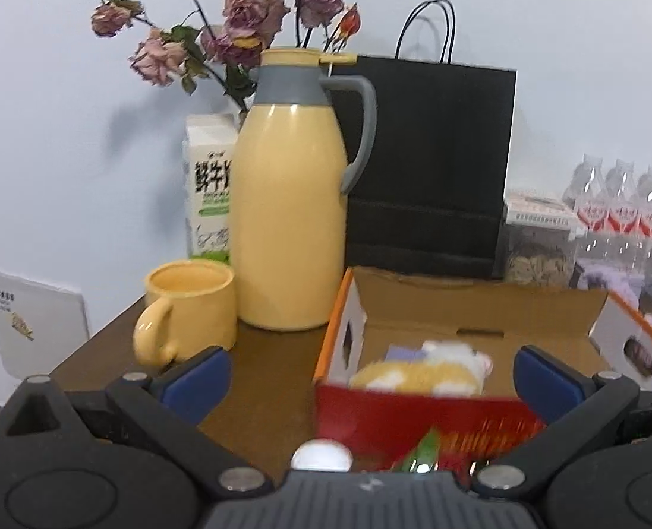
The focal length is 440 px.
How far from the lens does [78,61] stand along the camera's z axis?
72.4 cm

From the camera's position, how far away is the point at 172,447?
0.234 ft

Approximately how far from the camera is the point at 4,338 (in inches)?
39.71

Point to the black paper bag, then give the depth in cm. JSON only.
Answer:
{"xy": [430, 164], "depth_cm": 56.9}

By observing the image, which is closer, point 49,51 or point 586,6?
point 586,6

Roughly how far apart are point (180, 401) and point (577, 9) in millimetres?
753

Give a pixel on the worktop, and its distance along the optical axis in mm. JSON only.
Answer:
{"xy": [269, 355], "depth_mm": 454}

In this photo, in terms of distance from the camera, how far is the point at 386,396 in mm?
288

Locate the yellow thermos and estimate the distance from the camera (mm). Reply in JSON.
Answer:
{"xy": [290, 211], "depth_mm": 462}

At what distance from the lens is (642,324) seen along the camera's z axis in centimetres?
38.2

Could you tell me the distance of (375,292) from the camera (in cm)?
50.7

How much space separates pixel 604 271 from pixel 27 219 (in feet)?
3.720

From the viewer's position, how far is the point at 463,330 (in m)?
0.506

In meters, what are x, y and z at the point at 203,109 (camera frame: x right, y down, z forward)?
(-0.215, -0.262, 0.711)

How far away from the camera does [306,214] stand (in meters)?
0.467

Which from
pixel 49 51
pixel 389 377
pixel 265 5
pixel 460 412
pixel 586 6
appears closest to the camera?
pixel 460 412

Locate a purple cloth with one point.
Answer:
(403, 354)

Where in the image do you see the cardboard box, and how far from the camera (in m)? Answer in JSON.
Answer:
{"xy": [486, 319], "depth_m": 0.498}

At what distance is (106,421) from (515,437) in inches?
11.38

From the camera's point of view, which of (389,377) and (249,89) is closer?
(389,377)

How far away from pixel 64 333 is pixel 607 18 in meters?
1.294

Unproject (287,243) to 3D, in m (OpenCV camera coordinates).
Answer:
(-0.041, -0.022, 0.472)
